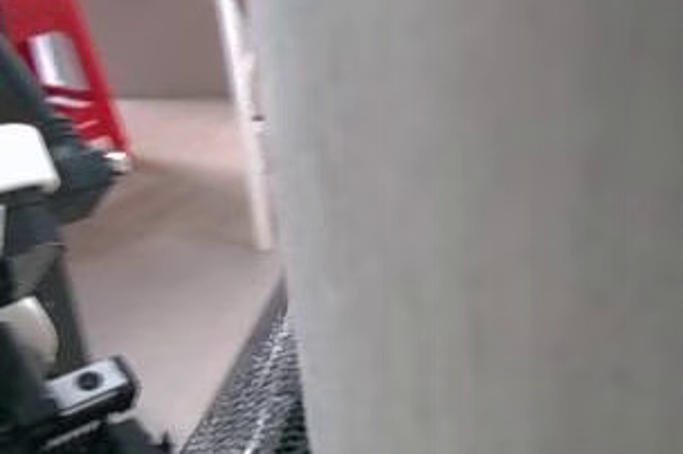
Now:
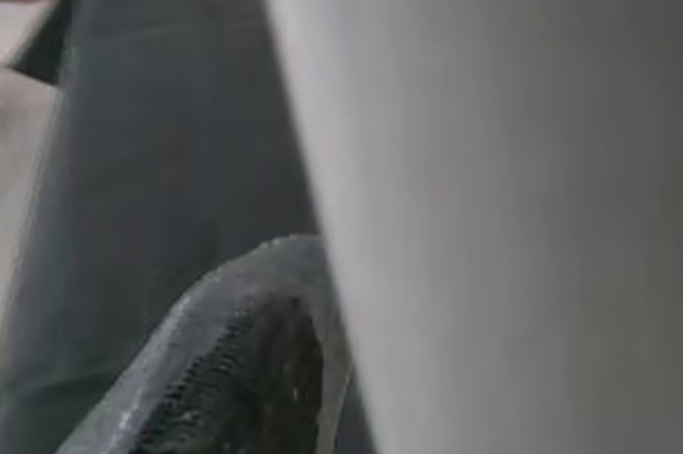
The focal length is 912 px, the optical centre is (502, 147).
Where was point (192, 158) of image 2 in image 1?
hidden
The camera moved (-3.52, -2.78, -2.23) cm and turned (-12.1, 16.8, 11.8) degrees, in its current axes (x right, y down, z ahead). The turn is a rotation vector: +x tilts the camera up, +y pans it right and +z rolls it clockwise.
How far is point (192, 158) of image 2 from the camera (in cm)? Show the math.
Same point in image 1: hidden, so can't triangulate
Estimated depth ≈ 45.1 cm
